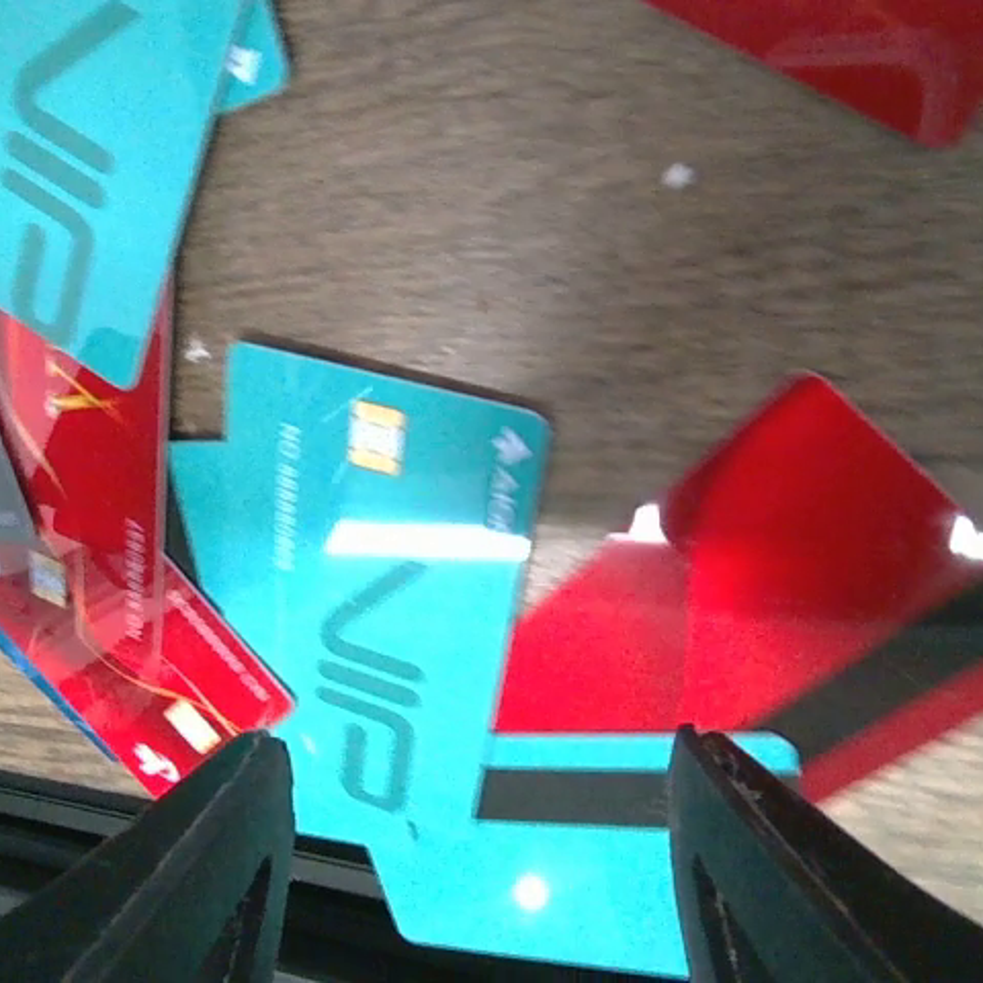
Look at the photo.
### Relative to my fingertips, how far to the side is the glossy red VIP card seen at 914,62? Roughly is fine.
right by 5 cm

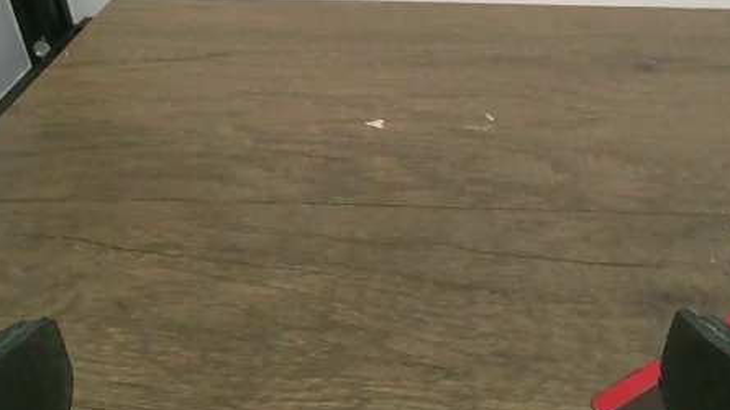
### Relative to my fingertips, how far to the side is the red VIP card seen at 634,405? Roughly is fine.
right by 9 cm

